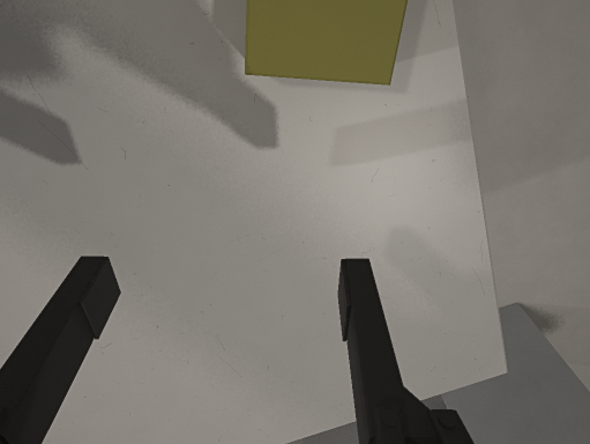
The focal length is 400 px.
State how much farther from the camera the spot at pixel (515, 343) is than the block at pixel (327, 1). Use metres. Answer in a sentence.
My estimate is 1.071 metres.
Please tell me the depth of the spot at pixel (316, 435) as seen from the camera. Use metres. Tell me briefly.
1.554 metres or so.
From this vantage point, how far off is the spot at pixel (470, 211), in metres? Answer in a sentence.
It's about 0.244 metres away.
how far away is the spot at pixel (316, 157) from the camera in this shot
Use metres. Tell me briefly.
0.215 metres, roughly.
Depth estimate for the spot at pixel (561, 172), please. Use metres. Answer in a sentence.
It's 1.063 metres away.
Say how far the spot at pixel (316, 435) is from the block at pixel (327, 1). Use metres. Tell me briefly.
Straight line: 1.669 metres.
